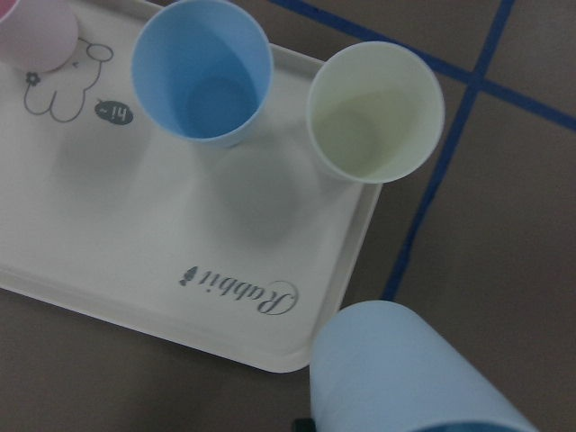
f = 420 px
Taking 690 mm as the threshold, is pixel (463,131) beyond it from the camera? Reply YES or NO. NO
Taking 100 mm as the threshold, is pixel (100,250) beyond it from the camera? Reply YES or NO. YES
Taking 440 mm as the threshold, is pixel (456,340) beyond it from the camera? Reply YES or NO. NO
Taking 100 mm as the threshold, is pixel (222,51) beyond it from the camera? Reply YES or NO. YES
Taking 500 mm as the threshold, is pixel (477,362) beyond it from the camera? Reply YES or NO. NO
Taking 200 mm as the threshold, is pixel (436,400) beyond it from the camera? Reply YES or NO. NO
